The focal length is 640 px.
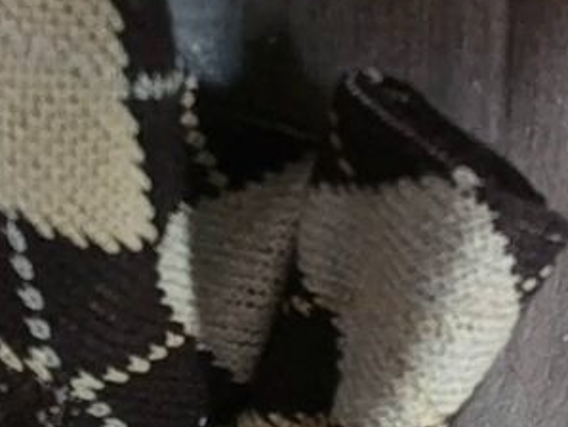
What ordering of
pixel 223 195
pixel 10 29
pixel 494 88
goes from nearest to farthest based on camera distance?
pixel 10 29 < pixel 223 195 < pixel 494 88

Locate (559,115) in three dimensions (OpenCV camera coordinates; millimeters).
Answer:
(57, -20, 124)

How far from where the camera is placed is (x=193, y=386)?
75 mm

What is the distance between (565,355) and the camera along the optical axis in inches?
5.73

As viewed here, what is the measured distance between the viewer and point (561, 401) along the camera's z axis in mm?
150

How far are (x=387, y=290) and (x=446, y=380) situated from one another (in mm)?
12

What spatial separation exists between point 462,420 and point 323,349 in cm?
6.8

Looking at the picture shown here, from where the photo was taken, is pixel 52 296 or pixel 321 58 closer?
pixel 52 296

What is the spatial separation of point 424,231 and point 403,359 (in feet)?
0.047

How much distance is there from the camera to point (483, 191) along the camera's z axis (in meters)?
0.062

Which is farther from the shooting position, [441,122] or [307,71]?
[307,71]

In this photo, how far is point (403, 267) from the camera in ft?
0.220

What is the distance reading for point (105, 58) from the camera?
62 millimetres

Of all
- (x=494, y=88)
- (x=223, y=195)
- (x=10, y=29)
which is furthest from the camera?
(x=494, y=88)

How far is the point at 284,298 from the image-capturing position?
0.077 m

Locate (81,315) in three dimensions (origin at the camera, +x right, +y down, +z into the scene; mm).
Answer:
(-21, 11, 65)

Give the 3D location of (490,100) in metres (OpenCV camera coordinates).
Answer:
(0.038, -0.020, 0.111)

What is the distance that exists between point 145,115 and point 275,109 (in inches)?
1.07

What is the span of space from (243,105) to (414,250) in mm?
33

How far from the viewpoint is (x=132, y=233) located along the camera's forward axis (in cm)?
6.6

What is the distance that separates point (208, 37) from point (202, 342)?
3.9cm

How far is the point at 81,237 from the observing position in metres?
0.063

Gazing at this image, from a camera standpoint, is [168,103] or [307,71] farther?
[307,71]
